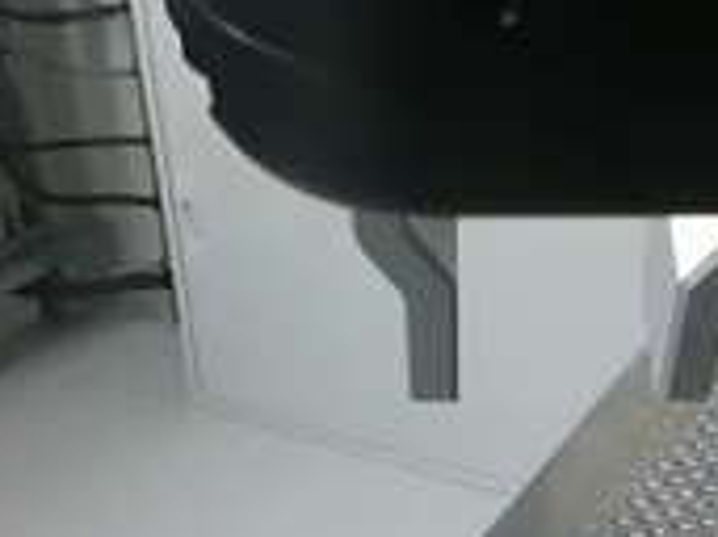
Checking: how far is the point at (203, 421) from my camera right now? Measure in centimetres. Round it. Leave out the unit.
212
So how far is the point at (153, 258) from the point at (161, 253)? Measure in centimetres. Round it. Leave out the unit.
2
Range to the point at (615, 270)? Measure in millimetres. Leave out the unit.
1601
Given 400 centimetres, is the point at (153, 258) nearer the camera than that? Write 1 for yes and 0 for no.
1
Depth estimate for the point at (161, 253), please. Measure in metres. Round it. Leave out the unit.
2.38
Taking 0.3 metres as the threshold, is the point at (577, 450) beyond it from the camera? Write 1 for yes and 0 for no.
1
